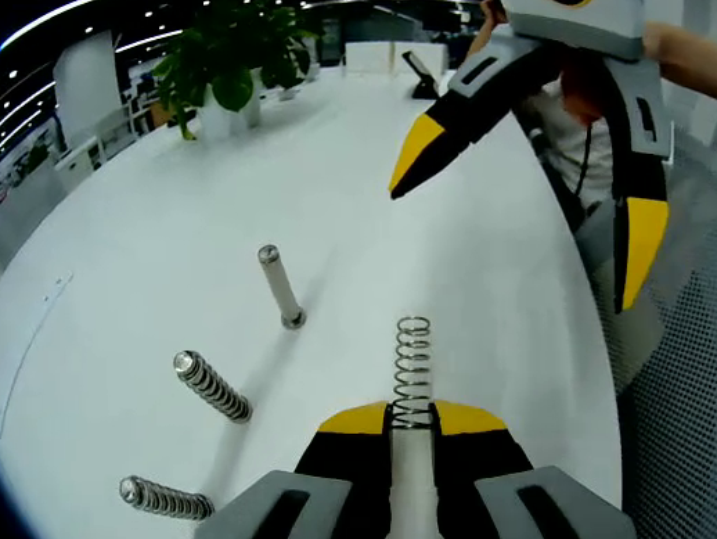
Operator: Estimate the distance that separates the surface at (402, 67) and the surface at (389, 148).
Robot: That's roughly 978 mm.
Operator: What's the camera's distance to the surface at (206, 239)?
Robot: Somewhere near 273 mm.
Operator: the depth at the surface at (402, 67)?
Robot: Around 1056 mm.
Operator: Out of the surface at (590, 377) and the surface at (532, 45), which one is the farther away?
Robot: The surface at (590, 377) is the more distant one.
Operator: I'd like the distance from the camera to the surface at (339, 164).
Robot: I'd say 367 mm.
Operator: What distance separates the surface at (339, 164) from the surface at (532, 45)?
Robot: Just about 285 mm.
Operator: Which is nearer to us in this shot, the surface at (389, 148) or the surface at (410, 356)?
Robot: The surface at (410, 356) is the nearer one.
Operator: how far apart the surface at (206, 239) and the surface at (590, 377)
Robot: Approximately 347 mm.
